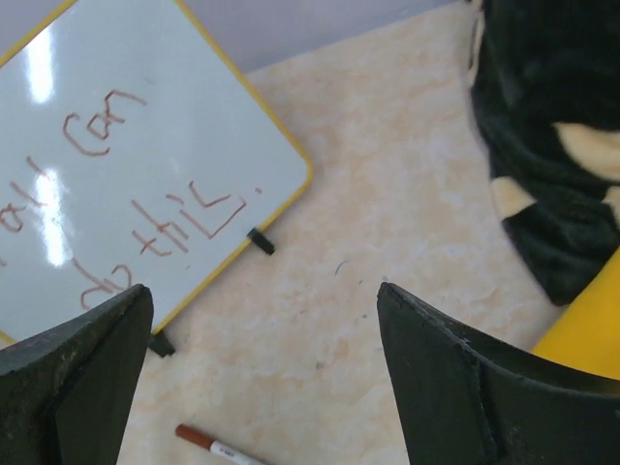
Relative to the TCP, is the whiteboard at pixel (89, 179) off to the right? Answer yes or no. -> No
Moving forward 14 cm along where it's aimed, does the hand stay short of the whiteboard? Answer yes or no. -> Yes
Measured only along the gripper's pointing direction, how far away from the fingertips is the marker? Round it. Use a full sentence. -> In the pointing direction, the distance still to close between the jaws and the marker is 3 cm.
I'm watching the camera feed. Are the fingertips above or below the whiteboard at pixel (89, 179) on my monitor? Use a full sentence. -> The fingertips appear below the whiteboard at pixel (89, 179) in the photo.
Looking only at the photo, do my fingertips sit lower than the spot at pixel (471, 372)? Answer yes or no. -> No.
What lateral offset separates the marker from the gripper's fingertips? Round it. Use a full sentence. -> Lining my fingers up with the marker takes a sideways move of 8 cm to the left.
